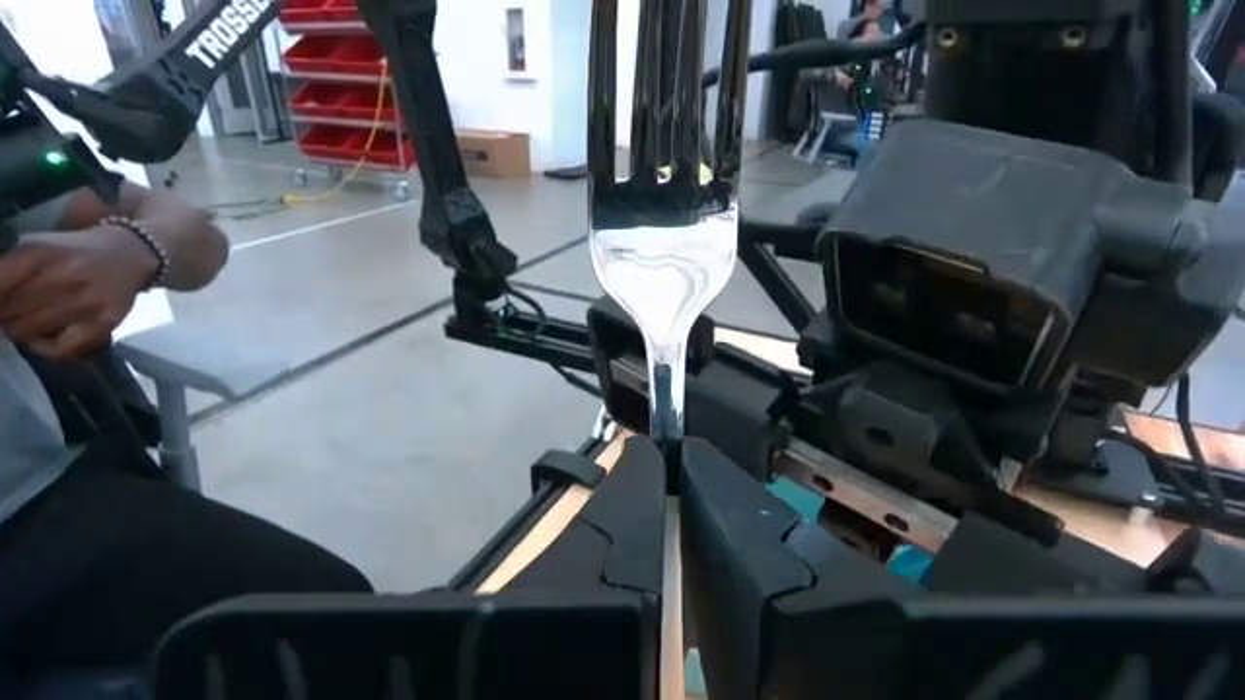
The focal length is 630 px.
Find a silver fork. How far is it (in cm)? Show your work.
Location: (664, 212)
Opposite edges: (591, 220), (736, 229)
Apparent size = √((736 − 591)² + (229 − 220)²) = 145 px
Physical size ≈ 2.5 cm
Depth = focal length × physical size ÷ apparent size = 630 × 2.5 ÷ 145 = 10.9 cm
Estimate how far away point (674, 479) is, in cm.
9.8
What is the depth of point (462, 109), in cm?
522.9
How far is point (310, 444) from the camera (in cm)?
195.8
